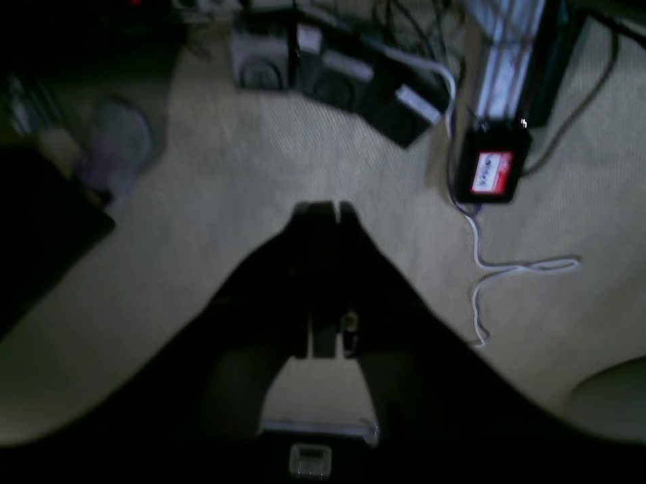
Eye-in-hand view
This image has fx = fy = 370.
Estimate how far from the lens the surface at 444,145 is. 25 cm
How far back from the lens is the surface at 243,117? 24 cm
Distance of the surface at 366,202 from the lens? 28 cm
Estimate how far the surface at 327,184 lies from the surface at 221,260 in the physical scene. 12 cm
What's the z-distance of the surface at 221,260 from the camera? 31 cm
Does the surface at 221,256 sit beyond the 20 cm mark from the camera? Yes
